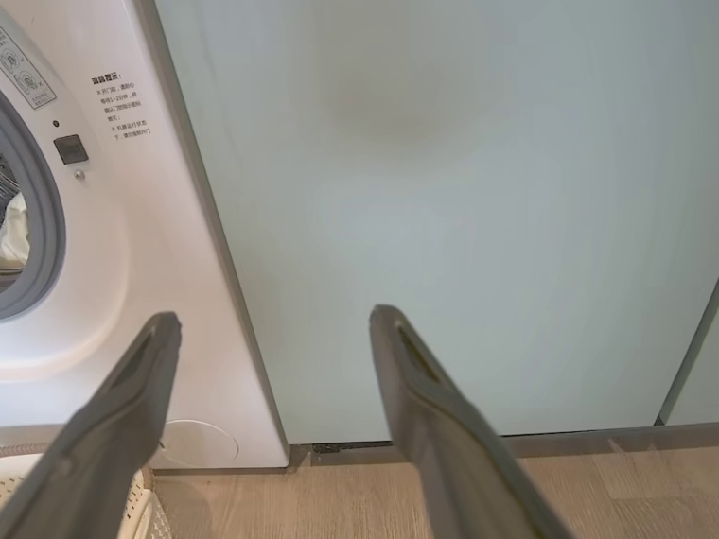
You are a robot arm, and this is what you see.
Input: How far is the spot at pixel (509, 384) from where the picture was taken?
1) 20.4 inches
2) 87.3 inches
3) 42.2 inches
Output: 1
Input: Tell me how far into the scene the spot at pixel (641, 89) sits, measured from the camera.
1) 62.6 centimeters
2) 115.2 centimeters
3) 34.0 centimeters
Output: 3
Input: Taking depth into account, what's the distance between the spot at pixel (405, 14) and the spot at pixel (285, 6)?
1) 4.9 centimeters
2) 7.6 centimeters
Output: 2
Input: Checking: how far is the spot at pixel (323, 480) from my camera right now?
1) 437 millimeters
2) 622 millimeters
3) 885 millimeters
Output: 2
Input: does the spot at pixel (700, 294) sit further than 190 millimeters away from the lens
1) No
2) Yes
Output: 2
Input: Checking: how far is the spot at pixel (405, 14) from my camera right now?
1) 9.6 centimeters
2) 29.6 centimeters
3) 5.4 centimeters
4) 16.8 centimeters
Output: 2
